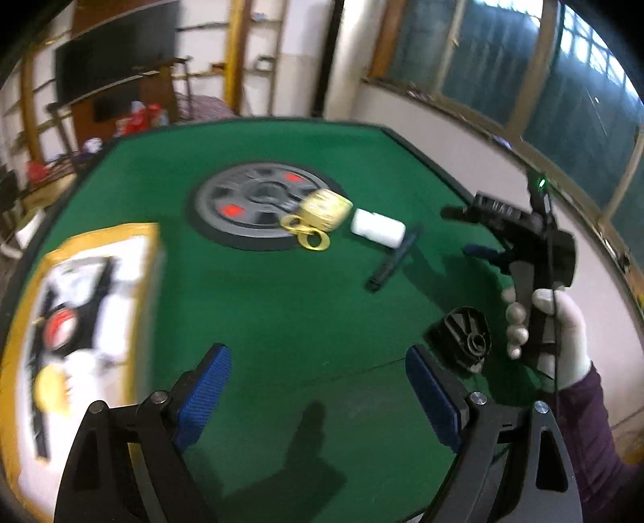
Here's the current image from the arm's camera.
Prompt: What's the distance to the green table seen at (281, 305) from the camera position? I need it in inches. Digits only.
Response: 8.8

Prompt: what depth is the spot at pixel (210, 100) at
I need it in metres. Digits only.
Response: 1.455

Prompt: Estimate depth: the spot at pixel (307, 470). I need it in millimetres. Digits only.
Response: 136

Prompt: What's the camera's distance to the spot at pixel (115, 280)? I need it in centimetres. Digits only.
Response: 16.9

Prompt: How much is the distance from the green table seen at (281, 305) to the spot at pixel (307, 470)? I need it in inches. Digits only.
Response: 5.7

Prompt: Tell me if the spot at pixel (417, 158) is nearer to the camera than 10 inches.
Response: no

